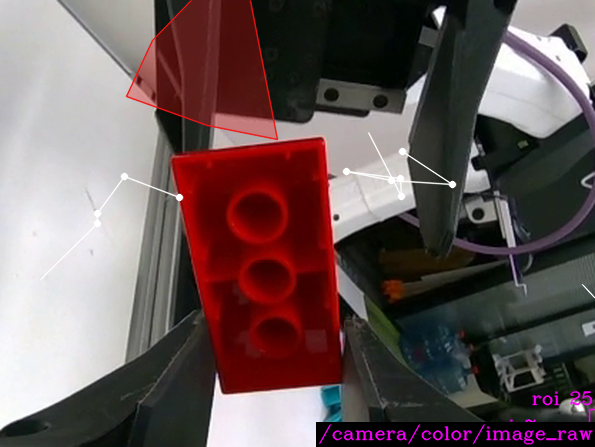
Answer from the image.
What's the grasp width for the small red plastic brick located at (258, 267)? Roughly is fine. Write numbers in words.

Three centimetres.

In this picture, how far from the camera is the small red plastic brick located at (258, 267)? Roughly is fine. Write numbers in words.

Thirteen centimetres.

